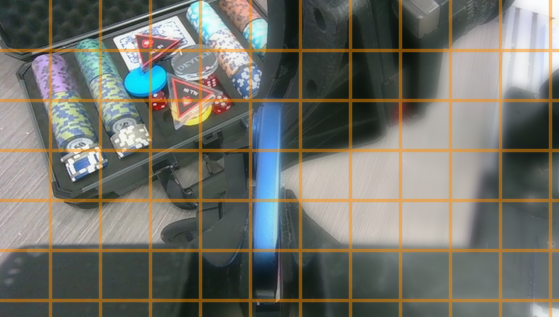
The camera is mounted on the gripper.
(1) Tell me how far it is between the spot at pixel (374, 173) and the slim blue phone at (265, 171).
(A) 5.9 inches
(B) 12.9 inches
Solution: B
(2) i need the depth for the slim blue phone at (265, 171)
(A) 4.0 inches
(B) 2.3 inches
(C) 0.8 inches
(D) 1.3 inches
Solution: A
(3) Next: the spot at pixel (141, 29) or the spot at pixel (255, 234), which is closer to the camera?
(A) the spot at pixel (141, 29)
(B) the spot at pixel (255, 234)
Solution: B
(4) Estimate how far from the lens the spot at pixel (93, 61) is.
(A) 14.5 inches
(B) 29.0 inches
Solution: A
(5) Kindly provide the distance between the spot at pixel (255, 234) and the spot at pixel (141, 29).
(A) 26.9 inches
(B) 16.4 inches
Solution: B
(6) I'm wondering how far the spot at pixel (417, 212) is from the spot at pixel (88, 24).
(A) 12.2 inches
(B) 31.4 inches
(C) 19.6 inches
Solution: C
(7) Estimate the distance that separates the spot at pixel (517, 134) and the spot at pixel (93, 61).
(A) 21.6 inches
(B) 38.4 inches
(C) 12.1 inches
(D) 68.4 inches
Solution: A
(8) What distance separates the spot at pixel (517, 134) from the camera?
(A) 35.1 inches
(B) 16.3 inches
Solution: B
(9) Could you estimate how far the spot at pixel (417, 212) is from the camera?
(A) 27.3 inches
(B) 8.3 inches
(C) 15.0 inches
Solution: C
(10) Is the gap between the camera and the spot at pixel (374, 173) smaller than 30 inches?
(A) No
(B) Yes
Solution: B
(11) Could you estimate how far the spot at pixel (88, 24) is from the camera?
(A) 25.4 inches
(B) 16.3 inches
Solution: B
